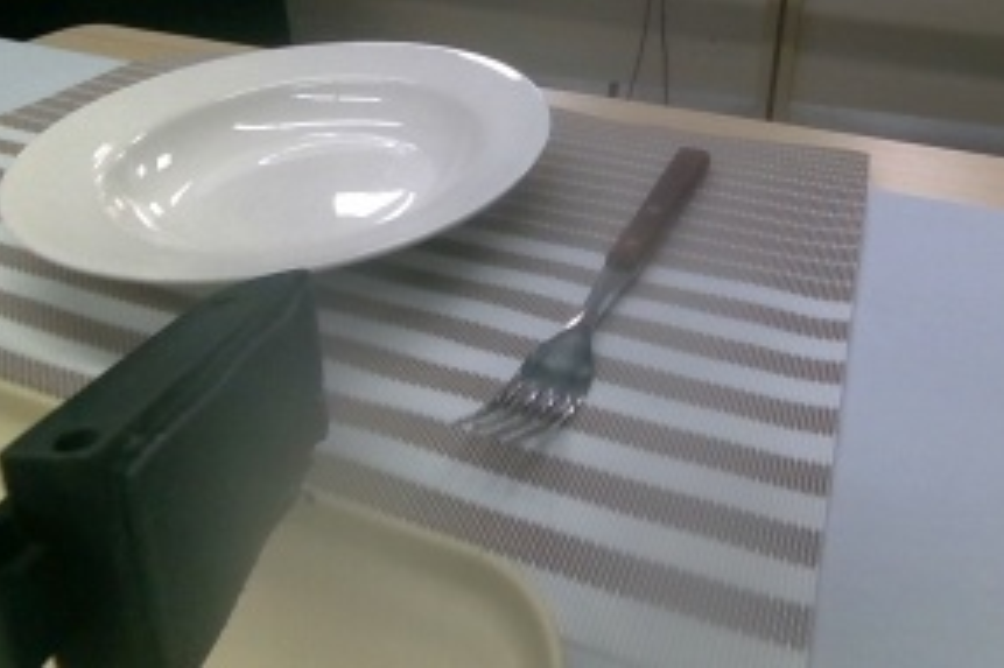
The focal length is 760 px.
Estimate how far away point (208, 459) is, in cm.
6.6
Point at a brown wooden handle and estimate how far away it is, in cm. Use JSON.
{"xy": [683, 173], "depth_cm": 34.2}
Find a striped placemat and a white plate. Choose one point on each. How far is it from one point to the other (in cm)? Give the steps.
Striped placemat: pixel (655, 515), depth ≈ 20.1 cm
White plate: pixel (295, 155), depth ≈ 35.7 cm
Difference in the image plane ≈ 19.6 cm
Depth difference = 35.7 - 20.1 = 15.6 cm
Total distance = √(difference in the image plane² + depth difference²) = √(19.6² + 15.6²) = 25.1 cm
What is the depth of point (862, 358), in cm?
25.2
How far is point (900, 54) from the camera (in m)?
1.379
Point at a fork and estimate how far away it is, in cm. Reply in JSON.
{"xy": [533, 403], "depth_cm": 23.4}
